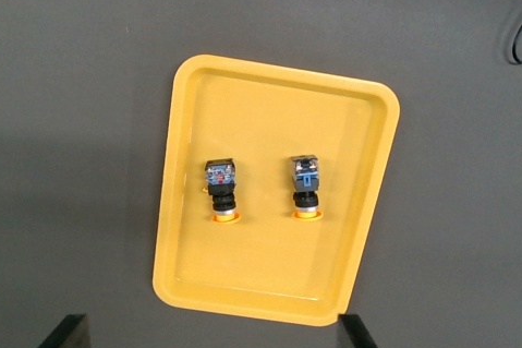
**For a two-finger grasp, how wide is the yellow tray in cm? Leave out the unit.**
26.6

